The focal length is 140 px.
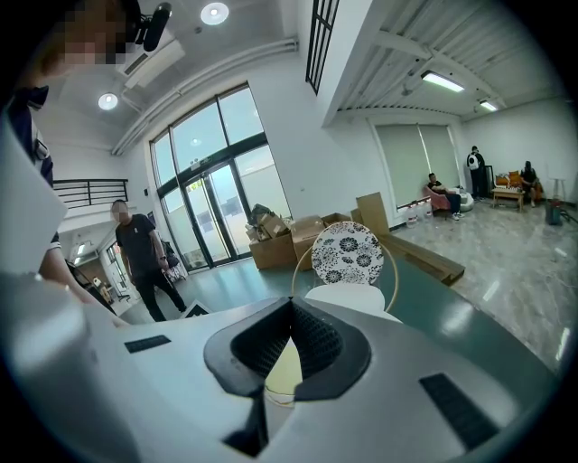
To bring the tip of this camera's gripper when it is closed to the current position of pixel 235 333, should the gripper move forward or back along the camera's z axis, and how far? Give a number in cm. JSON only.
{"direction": "back", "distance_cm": 4.9}

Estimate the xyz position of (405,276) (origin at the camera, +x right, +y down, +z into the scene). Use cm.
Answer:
(127.8, 50.4, 120.8)

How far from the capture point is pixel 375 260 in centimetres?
62.3

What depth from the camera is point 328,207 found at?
273.2 cm

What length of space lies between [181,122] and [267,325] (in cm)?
481.6

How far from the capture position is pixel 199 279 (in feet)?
9.169

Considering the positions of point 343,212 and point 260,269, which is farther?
point 343,212

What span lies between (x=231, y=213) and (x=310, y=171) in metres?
2.009

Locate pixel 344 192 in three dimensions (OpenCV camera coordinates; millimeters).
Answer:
(1112, -795, 2651)

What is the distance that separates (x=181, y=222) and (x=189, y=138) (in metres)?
2.188

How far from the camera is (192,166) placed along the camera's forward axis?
276.5cm

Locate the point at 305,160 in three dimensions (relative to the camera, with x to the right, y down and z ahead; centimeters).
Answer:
(30.4, -140.5, 255.0)

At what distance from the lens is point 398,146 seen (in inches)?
94.80

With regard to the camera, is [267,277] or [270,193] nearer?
[267,277]

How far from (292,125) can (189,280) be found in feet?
14.164

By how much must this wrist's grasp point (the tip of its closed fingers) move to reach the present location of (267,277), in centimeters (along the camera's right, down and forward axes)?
(-36.9, 71.5, 207.4)

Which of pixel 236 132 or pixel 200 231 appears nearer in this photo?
pixel 236 132

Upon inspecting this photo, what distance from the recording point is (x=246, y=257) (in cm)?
326.7

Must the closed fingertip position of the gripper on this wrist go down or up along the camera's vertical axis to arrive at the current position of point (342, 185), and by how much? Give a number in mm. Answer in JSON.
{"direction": "up", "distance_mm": 974}

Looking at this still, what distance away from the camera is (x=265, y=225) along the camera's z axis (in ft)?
7.953

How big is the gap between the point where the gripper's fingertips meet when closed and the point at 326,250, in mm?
716

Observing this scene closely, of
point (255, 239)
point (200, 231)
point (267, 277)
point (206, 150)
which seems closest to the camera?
point (267, 277)

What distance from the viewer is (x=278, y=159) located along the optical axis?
2569 millimetres

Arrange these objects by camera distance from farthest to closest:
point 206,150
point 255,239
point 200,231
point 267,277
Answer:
point 200,231 > point 206,150 > point 255,239 > point 267,277

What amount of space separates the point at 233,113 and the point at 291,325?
3.946m

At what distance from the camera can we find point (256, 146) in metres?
2.668

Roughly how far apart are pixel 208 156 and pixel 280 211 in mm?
2189
